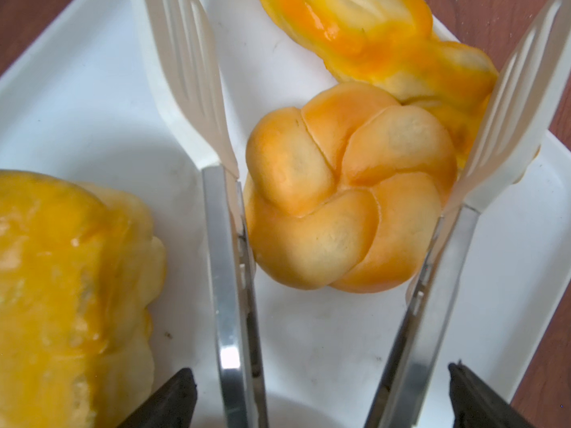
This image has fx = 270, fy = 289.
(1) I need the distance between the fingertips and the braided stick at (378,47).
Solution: 12.8 centimetres.
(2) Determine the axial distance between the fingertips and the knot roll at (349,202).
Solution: 3.9 centimetres.
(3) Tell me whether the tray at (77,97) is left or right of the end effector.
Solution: Left.
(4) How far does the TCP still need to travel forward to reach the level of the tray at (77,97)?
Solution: 6.3 centimetres.
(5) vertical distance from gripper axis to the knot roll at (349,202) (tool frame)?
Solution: Up: 4.9 centimetres.
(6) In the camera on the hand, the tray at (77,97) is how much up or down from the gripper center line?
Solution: Up: 8.3 centimetres.
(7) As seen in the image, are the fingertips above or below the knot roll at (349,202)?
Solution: Below.
